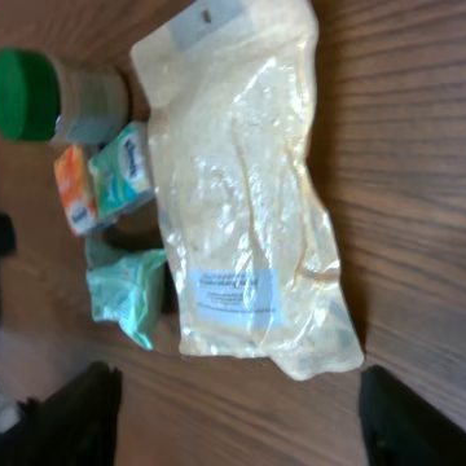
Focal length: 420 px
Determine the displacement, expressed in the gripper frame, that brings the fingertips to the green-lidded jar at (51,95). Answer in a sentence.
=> Relative to the gripper's fingertips, the green-lidded jar at (51,95) is positioned 140 mm to the left, 36 mm up and 232 mm forward.
